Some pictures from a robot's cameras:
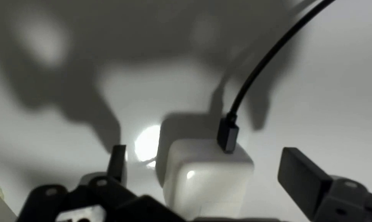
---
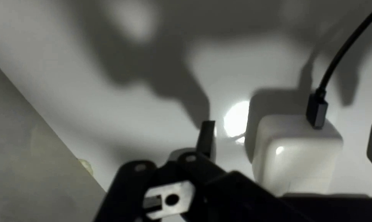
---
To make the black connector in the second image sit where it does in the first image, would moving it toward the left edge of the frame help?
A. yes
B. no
A.
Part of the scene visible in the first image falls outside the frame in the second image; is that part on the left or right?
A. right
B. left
A.
